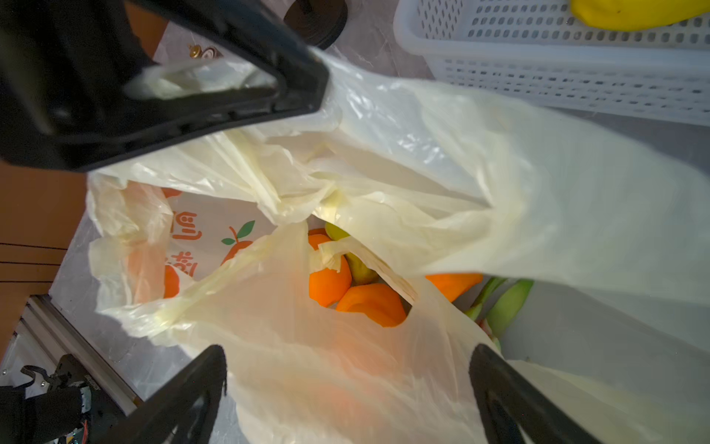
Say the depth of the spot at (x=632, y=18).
22.8 cm
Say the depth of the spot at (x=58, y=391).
39.0 cm
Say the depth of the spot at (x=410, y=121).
7.4 cm
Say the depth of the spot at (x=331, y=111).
8.5 cm
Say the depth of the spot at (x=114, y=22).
6.8 cm
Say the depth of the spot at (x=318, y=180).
10.3 cm
